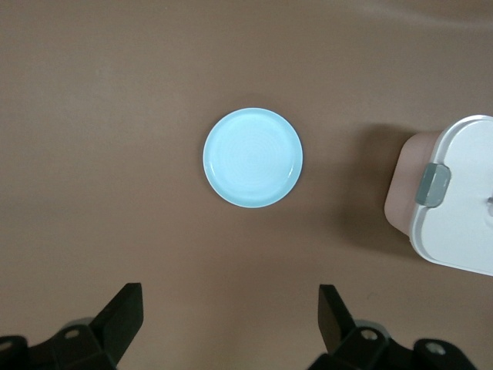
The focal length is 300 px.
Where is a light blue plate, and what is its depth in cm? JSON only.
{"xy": [252, 149], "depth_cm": 56.8}
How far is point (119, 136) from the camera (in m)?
0.550
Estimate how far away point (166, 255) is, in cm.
59.5
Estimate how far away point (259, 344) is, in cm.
64.3
